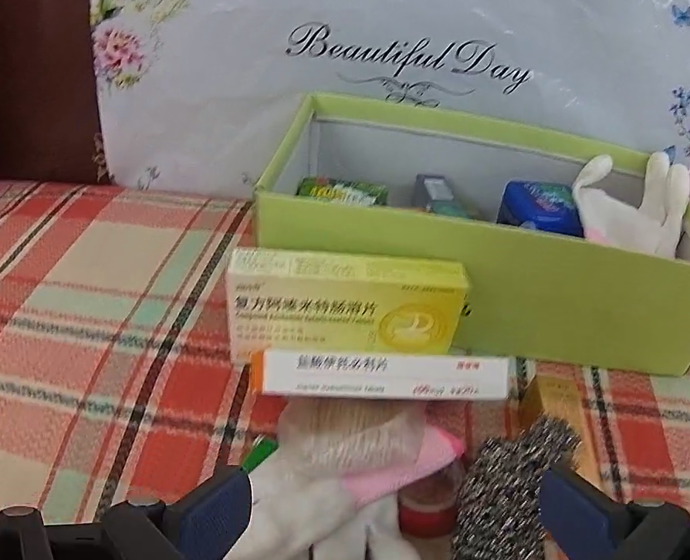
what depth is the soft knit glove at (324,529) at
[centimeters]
21.2 cm or so.
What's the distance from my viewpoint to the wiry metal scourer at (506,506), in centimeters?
Approximately 21.1 cm.
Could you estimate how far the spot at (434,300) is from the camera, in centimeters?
Looks like 28.8 cm.
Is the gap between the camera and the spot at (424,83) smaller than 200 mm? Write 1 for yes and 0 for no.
0
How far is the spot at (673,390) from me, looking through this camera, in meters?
Around 0.326 m.
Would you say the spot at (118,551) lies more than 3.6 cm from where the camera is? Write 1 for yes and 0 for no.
1
